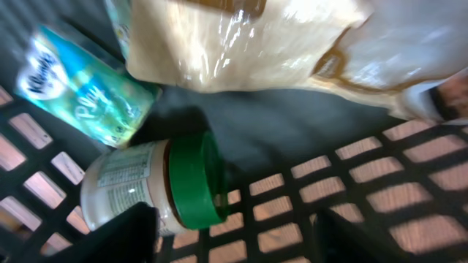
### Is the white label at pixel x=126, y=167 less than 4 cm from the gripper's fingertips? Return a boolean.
false

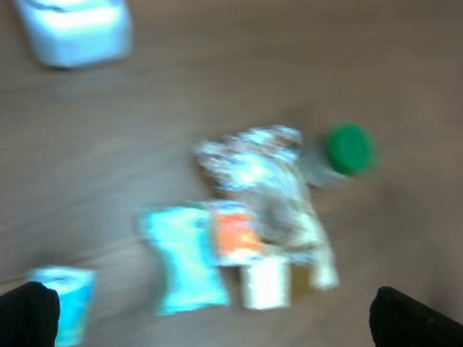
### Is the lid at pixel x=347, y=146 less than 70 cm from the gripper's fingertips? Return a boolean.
true

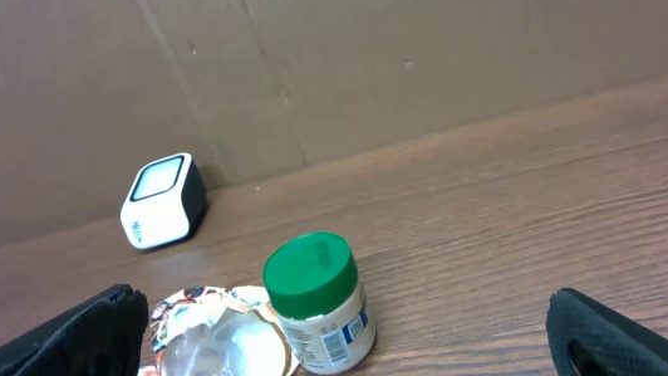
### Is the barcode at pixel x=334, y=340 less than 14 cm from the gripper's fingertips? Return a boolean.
false

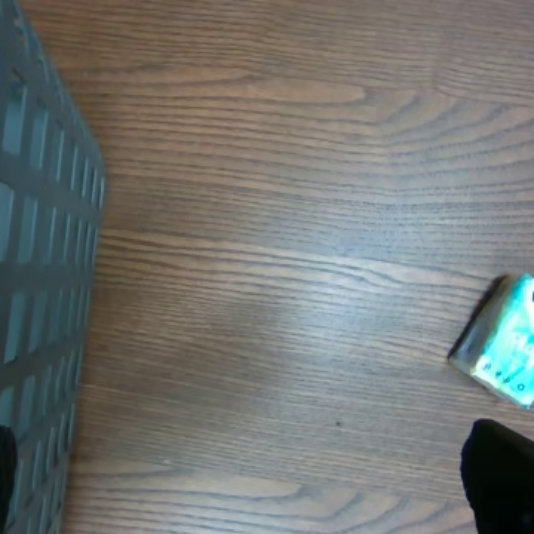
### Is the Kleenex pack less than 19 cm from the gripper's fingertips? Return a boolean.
false

